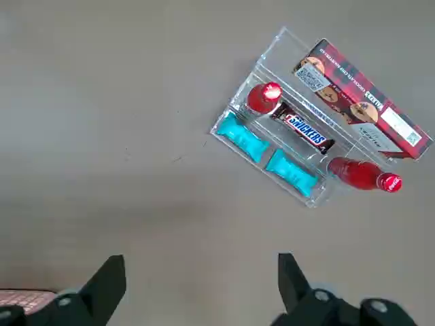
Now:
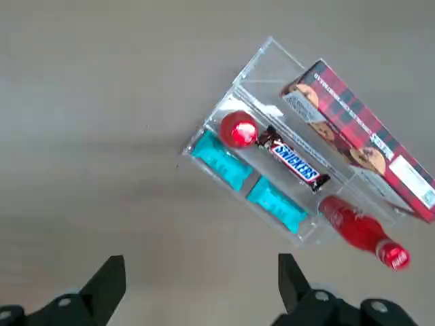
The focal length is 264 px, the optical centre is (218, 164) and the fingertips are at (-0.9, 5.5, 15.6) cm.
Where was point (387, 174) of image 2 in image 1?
[379, 122]
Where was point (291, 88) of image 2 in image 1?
[303, 62]
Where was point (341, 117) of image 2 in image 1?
[342, 79]
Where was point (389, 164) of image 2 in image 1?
[381, 114]
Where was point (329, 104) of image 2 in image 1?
[332, 70]
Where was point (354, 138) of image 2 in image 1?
[353, 95]
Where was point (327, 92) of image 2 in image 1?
[330, 61]
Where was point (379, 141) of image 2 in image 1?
[371, 97]
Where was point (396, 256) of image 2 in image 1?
[391, 181]
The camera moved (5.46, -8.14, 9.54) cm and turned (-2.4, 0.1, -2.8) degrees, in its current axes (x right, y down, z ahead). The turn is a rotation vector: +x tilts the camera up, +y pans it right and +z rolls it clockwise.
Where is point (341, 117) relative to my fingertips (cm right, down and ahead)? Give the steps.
Same point in image 1: (342, 79)
Lens distortion: small
Without the rotation = (342, 79) rotated by (2.4, -0.1, 2.8) degrees = (348, 73)
Disparity in y = 73 - 117 = -44 px
Pixels from centre = 73 - 164 = -91 px
Depth = (focal length * move down - pixels from centre * move ahead) / disparity = (264 * (-8.14) - (-91) * 9.54) / (-44) = (-2148.96 - (-868.14)) / (-44) = -1280.82 / (-44) = 29.1 cm
Right of the camera = (x - centre x) * depth / focal length = (341 - 218) * 29.1 / 264 = 13.6 cm
Down from the camera = (y - centre y) * depth / focal length = (117 - 164) * 29.1 / 264 = -5.2 cm
Offset = (right, down, depth) - fingertips = (13.6, -5.2, 29.1) - (-0.9, 5.5, 15.6) = (14.5, -10.7, 13.5) cm
Between the fingers? no
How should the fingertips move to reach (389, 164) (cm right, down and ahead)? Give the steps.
Same point in image 1: (381, 114)
Lens distortion: small
Without the rotation = (381, 114) rotated by (2.4, -0.1, 2.8) degrees = (384, 111)
Disparity in y = 111 - 164 = -53 px
Pixels from centre = 111 - 164 = -53 px
Depth = (focal length * move down - pixels from centre * move ahead) / disparity = (264 * (-8.14) - (-53) * 9.54) / (-53) = (-2148.96 - (-505.62)) / (-53) = -1643.34 / (-53) = 31.0 cm
Right of the camera ≈ 20.4 cm
Down from the camera ≈ 0.1 cm
Offset = (right, down, depth) - fingertips = (20.4, 0.1, 31.0) - (-0.9, 5.5, 15.6) = (21.3, -5.4, 15.4) cm
Between the fingers? no
